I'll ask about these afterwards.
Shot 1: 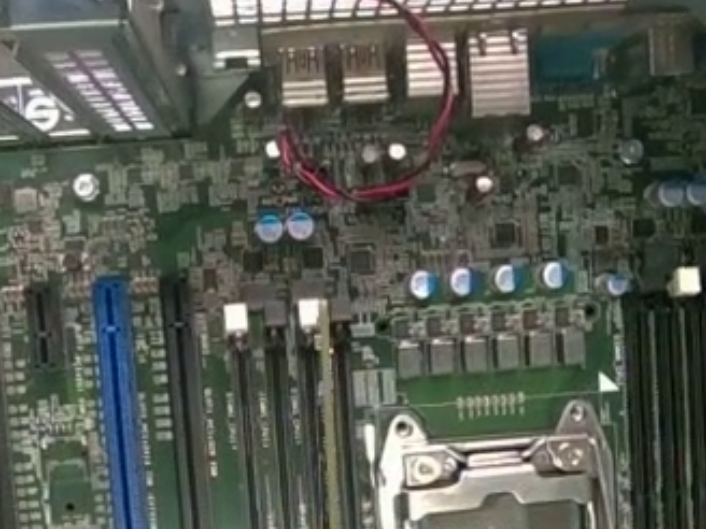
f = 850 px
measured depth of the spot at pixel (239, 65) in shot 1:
24.4 cm
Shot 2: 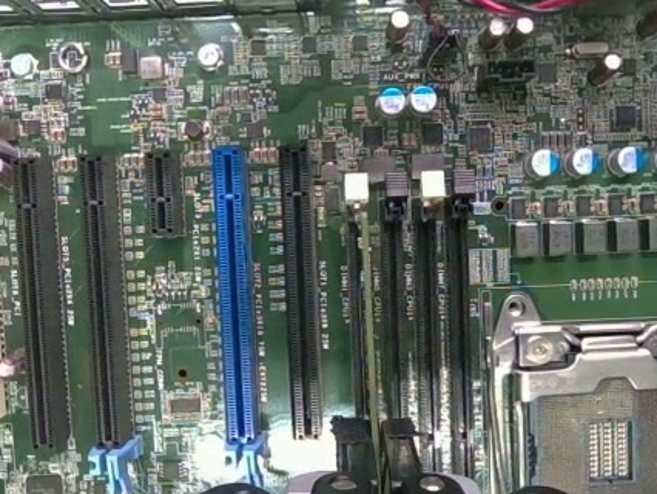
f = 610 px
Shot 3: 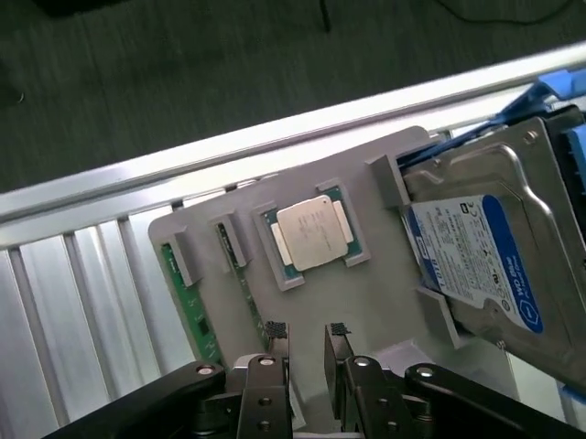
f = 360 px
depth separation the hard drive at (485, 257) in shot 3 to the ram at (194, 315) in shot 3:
7.1 cm
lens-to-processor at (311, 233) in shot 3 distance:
23.7 cm
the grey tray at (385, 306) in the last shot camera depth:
25.3 cm
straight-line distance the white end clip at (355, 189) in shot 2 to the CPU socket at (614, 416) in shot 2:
11.0 cm
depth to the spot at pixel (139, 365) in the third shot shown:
25.7 cm
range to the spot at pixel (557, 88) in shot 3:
10.0 cm
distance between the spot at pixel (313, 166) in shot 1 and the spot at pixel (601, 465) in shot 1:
13.1 cm
